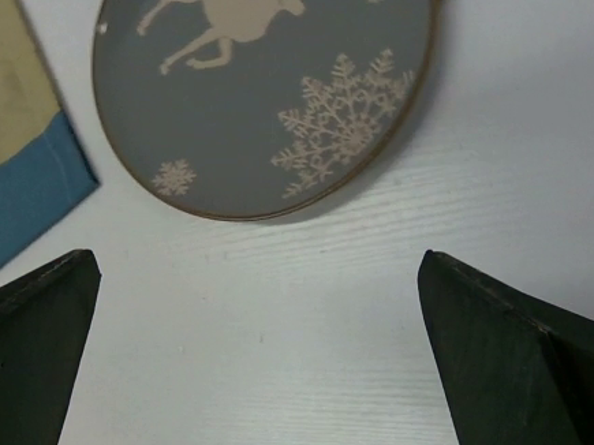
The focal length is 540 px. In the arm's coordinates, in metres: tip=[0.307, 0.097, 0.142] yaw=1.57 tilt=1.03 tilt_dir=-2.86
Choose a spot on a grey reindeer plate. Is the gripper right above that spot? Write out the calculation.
Grey reindeer plate: at (266, 25)
Spot straight below the gripper: (380, 253)
Gap right in the picture ≈ -0.061 m
Gap up in the picture ≈ 0.133 m
Picture right, in the arm's axes = (cos(yaw), sin(yaw)) = (cos(1.57), sin(1.57)) = (0.001, 1.000)
Picture up, in the arm's axes = (-sin(yaw), cos(yaw)) = (-1.000, 0.001)
Move = gap right × picture right + gap up × picture up = -0.061 × (0.001, 1.000) + 0.133 × (-1.000, 0.001) = (-0.133, -0.061) m
New position = tip + move = (0.307, 0.097) + (-0.133, -0.061) = (0.174, 0.036) m
Distance to move = √((-0.133)² + (-0.061)²) = 0.146 m
Lined up (within 0.02 m)? 0.146 ≥ 0.02, so no
